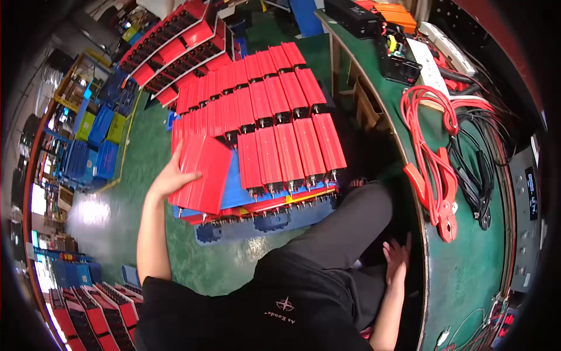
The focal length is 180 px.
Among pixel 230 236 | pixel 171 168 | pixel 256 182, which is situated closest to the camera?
pixel 171 168

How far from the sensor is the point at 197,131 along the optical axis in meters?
0.697

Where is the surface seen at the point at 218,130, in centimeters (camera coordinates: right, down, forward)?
(-23.1, -18.7, 66.9)

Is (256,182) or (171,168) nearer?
(171,168)

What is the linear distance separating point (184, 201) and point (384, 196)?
1.871ft

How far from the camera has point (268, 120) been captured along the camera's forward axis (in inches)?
25.59

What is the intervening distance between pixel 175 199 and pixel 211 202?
0.105m

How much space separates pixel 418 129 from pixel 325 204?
2.262 ft

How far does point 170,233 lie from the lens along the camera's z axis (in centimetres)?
135.1

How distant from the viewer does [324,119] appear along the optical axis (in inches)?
22.38

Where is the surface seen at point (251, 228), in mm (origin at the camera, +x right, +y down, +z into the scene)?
(-168, 327, 1145)

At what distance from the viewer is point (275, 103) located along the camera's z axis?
0.635m

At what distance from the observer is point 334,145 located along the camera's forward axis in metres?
0.541

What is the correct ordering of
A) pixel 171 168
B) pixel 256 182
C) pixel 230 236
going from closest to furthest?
1. pixel 171 168
2. pixel 256 182
3. pixel 230 236

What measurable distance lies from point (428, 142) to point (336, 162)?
289 millimetres

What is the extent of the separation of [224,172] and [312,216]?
58.6 cm

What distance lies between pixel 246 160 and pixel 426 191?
21.10 inches

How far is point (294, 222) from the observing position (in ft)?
3.218

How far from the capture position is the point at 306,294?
1.076 feet

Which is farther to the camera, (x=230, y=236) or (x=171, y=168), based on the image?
(x=230, y=236)

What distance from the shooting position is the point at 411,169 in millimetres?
303

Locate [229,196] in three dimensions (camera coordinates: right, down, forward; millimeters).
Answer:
(-204, 76, 757)
